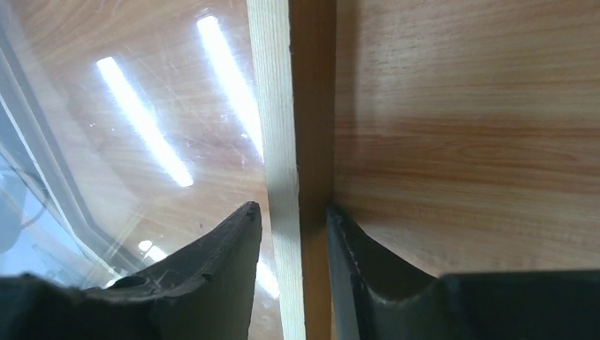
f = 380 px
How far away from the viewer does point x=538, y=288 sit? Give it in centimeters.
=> 3.3 centimeters
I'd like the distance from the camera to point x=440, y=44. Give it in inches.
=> 3.7 inches
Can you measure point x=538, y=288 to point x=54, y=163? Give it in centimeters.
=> 45.6 centimeters
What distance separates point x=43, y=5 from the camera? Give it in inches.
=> 9.1 inches
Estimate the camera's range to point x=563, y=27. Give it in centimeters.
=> 7.5 centimeters
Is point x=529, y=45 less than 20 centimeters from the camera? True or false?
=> true
